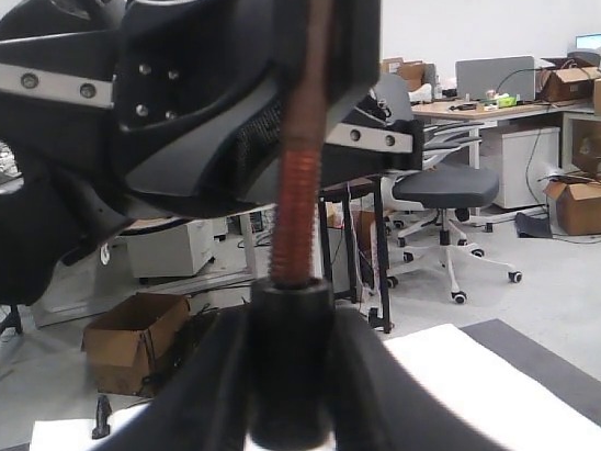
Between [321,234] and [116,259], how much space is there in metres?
1.757

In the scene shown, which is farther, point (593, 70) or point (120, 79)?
point (593, 70)

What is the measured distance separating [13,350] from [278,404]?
2780 millimetres

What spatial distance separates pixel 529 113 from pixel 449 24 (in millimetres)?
1480

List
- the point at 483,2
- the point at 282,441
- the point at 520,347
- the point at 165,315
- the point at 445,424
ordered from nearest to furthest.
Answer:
the point at 445,424 < the point at 282,441 < the point at 520,347 < the point at 165,315 < the point at 483,2

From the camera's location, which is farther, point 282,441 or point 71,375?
point 71,375

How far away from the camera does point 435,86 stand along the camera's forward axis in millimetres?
4334

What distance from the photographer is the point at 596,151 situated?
3.465m

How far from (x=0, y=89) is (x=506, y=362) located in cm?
71.8

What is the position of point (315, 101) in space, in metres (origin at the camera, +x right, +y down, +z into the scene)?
(0.003, -0.026, 0.111)

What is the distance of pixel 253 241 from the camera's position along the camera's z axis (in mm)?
3232

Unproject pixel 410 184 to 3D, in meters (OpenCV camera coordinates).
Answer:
(0.559, -0.207, 2.737)

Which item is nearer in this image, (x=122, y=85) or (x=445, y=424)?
(x=445, y=424)

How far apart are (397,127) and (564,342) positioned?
2184mm

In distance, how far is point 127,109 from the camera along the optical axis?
15.6 cm

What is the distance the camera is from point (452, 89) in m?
4.268

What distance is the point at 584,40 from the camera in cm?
474.8

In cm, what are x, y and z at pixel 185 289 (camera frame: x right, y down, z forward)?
(-64.8, 35.8, 304.9)

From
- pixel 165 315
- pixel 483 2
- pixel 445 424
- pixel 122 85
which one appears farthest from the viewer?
pixel 483 2

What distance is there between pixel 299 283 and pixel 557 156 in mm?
3885

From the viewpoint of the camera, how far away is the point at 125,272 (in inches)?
130.95

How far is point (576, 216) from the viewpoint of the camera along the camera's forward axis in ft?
10.509

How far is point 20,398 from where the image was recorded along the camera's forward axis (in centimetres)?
209.3
